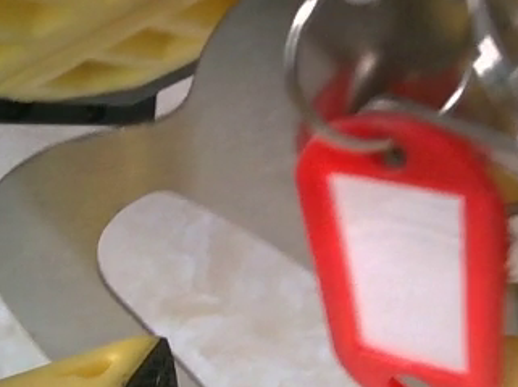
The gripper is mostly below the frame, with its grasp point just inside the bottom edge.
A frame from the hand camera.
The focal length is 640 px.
Operator: Check the distance from my fingertips to the red key tag seen at <405, 223>. (Unit: centimeters) Roughly is fine.
Robot: 4
